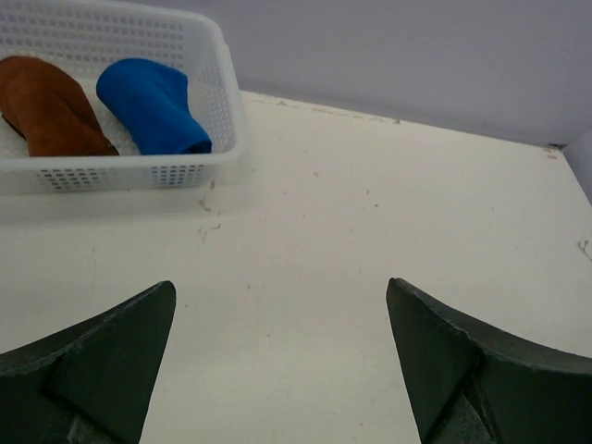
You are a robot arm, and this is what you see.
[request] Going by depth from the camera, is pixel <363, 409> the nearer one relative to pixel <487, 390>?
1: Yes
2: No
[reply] 2: No
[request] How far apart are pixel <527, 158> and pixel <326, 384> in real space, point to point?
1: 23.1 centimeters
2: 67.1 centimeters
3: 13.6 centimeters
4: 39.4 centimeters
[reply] 2: 67.1 centimeters
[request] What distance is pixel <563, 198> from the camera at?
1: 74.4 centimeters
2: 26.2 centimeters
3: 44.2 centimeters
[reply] 1: 74.4 centimeters
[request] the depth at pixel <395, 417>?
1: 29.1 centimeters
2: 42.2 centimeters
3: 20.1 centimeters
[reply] 2: 42.2 centimeters
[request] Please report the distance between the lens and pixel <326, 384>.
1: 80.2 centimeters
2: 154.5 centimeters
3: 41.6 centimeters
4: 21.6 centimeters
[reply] 3: 41.6 centimeters
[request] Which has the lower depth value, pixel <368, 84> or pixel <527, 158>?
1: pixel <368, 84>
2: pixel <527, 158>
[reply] 1: pixel <368, 84>
